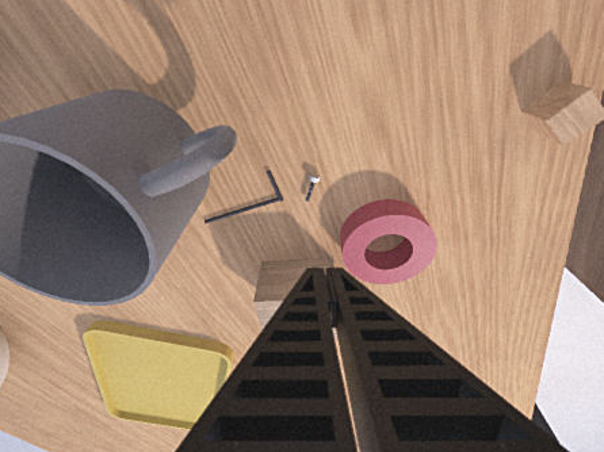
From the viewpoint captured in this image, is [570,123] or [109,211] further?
[109,211]

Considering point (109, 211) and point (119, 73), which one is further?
point (109, 211)

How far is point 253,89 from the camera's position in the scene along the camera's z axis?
5.81 inches

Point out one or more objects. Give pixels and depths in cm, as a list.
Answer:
- tray (156,372): 33.3 cm
- cube (565,113): 13.5 cm
- hex key (255,206): 18.9 cm
- mug (65,209): 16.0 cm
- bolt (312,179): 17.2 cm

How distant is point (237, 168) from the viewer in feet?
0.576

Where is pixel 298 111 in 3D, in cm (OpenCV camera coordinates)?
(-0.3, -6.6, 15.4)

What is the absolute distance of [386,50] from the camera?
137 millimetres

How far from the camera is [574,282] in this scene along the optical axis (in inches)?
44.22

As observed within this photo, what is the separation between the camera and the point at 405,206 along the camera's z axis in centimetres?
18.2

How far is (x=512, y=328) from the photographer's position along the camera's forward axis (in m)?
0.266

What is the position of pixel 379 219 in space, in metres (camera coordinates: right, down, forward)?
(0.048, -0.005, 0.175)

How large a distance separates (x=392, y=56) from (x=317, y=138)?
56mm

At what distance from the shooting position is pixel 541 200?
186 millimetres

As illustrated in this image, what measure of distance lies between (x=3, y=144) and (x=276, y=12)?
13.9 cm

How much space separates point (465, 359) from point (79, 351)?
427mm

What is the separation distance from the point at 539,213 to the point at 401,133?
115 mm

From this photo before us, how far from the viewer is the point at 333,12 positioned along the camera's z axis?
0.127 meters

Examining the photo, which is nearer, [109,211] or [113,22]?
[113,22]
